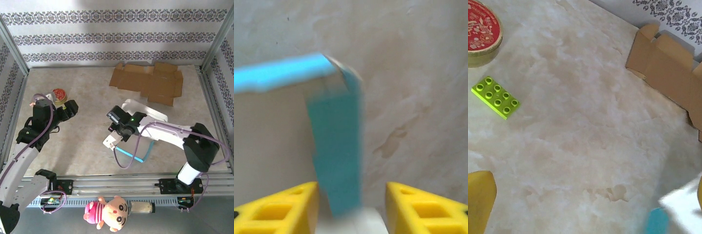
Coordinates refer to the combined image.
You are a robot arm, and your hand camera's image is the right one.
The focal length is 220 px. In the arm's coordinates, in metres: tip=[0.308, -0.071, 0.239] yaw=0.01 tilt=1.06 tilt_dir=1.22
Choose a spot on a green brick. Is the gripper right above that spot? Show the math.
Green brick: at (495, 97)
Where the gripper would land: (499, 206)
Offset right in the image ≈ -0.037 m
Offset up in the image ≈ 0.139 m
Image right, in the arm's axes = (cos(yaw), sin(yaw)) = (cos(0.01), sin(0.01)) = (1.000, 0.010)
Image up, in the arm's axes = (-sin(yaw), cos(yaw)) = (-0.010, 1.000)
Move = offset right × image right + offset up × image up = -0.037 × (1.000, 0.010) + 0.139 × (-0.010, 1.000) = (-0.038, 0.139) m
Target = tip + move = (0.308, -0.071) + (-0.038, 0.139) = (0.270, 0.068) m
Distance to move = √((-0.038)² + 0.139²) = 0.144 m
Lined up (within 0.02 m)? 0.144 ≥ 0.02, so no
